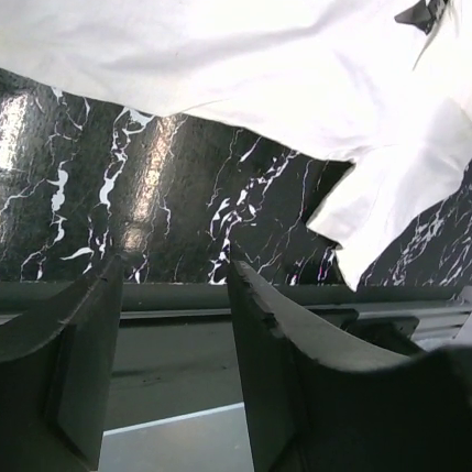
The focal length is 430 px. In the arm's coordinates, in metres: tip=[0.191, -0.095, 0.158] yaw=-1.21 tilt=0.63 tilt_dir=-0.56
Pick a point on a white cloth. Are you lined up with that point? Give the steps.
White cloth: pixel (275, 40)
Where the gripper would land, going straight down: (54, 139)
Gap right in the picture ≈ 0.162 m
Gap up in the picture ≈ 0.051 m
Picture right, in the arm's axes = (cos(yaw), sin(yaw)) = (cos(-1.21), sin(-1.21)) = (0.353, -0.936)
Picture up, in the arm's axes = (-sin(yaw), cos(yaw)) = (0.936, 0.353)
Move = gap right × picture right + gap up × picture up = 0.162 × (0.353, -0.936) + 0.051 × (0.936, 0.353) = (0.105, -0.134) m
Goal = tip + move = (0.191, -0.095) + (0.105, -0.134) = (0.296, -0.229) m
Distance to move = √(0.105² + (-0.134)²) = 0.170 m
Lined up (within 0.02 m)? 0.170 ≥ 0.02, so no
